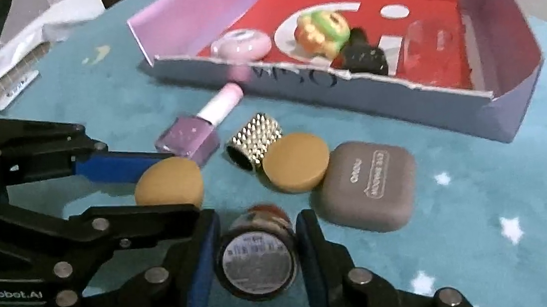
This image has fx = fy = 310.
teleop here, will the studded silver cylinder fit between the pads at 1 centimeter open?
no
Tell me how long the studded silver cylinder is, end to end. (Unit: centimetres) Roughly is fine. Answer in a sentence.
In the real world, the longest dimension of the studded silver cylinder is about 4 centimeters.
